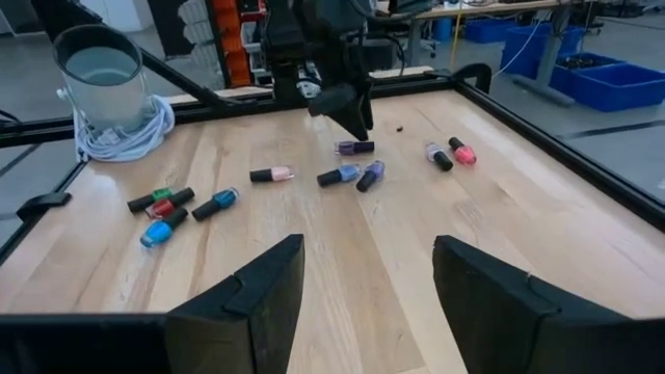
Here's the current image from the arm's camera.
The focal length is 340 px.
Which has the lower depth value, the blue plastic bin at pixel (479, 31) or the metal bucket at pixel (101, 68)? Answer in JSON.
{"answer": "metal bucket"}
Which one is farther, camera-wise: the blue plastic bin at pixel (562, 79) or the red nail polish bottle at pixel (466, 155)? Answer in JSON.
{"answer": "blue plastic bin"}
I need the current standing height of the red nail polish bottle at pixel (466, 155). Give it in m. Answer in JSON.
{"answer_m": 0.015}
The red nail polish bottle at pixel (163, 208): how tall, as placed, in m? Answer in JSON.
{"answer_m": 0.015}
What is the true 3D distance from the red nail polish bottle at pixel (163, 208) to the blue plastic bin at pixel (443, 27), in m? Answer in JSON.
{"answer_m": 3.876}
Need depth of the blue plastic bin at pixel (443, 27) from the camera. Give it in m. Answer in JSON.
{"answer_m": 3.590}
